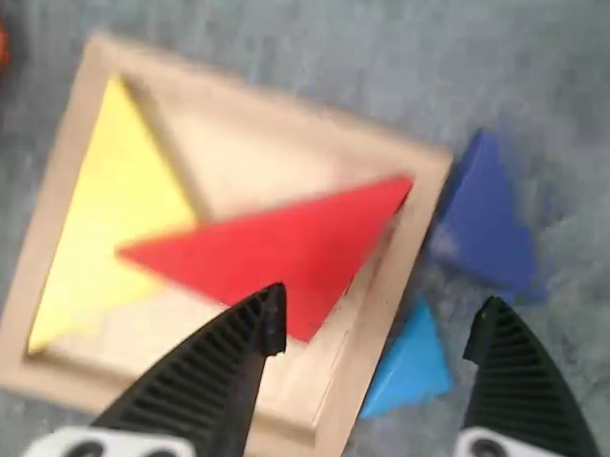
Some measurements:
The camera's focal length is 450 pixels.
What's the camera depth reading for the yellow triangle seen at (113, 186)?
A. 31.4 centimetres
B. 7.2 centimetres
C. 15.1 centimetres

C.

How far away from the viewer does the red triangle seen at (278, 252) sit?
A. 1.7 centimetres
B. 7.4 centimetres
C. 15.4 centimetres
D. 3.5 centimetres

C.

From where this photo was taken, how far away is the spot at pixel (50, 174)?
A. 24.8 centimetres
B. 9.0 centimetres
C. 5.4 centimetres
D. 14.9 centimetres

D.

